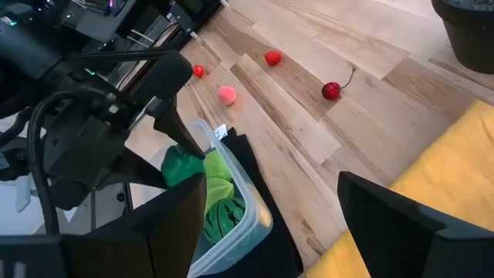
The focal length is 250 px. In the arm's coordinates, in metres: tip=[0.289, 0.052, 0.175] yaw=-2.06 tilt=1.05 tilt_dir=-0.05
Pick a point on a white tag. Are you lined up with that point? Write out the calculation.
White tag: pixel (224, 131)
Where the gripper would land if it went straight down: (377, 240)
Error right in the image: about -0.192 m
Error up in the image: about 0.186 m
Image right, in the arm's axes = (cos(yaw), sin(yaw)) = (cos(-2.06), sin(-2.06)) = (-0.470, -0.883)
Image up, in the arm's axes = (-sin(yaw), cos(yaw)) = (0.883, -0.470)
Move = error right * image right + error up * image up = -0.192 * (-0.470, -0.883) + 0.186 * (0.883, -0.470) = (0.254, 0.082) m
Target = tip + move = (0.289, 0.052) + (0.254, 0.082) = (0.543, 0.134) m
Distance to move = sqrt(0.254^2 + 0.082^2) = 0.267 m
Lined up (within 0.02 m)? 0.267 >= 0.02, so no
